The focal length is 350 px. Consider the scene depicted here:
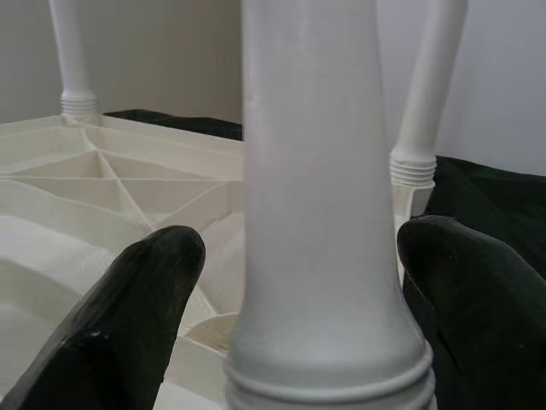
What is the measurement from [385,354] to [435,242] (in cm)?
2.6

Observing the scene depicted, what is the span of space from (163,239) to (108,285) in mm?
21

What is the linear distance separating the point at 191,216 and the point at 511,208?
339mm

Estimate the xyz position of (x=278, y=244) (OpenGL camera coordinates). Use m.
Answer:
(0.001, -0.010, -0.073)

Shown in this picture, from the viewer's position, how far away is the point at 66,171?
0.350 metres

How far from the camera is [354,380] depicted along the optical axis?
61mm

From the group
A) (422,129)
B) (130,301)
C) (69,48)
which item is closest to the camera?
(130,301)

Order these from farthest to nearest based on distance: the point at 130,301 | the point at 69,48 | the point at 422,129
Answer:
the point at 69,48
the point at 422,129
the point at 130,301

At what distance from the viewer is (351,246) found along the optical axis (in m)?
0.073

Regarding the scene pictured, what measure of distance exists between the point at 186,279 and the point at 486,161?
52.9 cm

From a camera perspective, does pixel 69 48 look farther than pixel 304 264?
Yes

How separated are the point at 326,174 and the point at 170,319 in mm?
46

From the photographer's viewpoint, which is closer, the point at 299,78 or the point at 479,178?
the point at 299,78

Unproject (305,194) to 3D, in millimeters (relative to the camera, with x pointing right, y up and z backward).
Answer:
(7, 1, -73)

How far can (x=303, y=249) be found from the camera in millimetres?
71

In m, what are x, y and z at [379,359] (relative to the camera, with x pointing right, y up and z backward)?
(0.020, -0.030, -0.065)

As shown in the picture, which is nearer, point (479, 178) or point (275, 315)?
point (275, 315)

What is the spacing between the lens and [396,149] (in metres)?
0.372

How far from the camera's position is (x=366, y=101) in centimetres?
8.3

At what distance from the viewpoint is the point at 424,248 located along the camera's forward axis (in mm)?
77

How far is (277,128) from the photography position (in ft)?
0.255

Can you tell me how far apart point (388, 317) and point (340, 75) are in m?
0.055

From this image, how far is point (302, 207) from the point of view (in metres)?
0.073
